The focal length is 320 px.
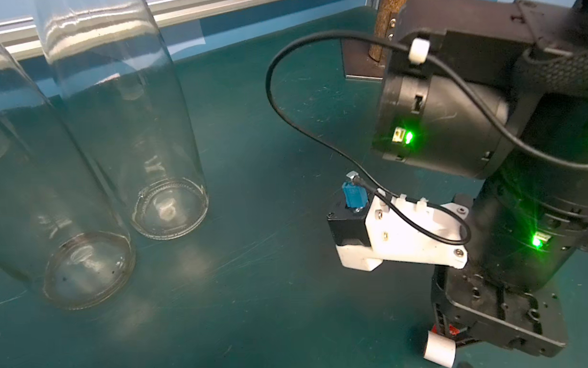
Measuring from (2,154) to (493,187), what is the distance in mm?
245

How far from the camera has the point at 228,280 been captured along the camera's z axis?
286mm

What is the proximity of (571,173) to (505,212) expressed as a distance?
36mm

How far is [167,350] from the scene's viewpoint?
0.820ft

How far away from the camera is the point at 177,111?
244 mm

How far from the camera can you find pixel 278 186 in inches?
14.14

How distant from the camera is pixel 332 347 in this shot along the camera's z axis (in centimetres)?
25.0

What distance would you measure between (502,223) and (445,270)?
1.88 inches

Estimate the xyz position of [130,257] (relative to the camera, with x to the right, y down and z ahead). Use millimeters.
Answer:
(-132, 56, 281)

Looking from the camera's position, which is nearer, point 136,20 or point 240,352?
point 136,20

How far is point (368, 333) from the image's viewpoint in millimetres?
256

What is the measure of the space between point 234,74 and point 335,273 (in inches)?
13.14

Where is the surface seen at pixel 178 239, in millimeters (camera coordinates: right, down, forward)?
(-104, 49, 311)

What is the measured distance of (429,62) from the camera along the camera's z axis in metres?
0.12

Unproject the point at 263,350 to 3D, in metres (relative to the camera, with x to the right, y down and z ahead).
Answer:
(-0.021, 0.120, 0.249)

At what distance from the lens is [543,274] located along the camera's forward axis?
159mm

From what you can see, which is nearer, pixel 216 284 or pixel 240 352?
pixel 240 352

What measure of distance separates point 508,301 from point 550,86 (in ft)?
0.41

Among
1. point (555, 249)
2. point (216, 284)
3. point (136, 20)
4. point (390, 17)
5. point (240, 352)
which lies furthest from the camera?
point (390, 17)

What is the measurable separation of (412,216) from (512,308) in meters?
0.07

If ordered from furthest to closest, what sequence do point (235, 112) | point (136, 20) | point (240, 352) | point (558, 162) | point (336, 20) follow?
point (336, 20) → point (235, 112) → point (240, 352) → point (136, 20) → point (558, 162)

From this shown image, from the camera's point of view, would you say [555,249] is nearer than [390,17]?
Yes

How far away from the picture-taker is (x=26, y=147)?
0.598ft
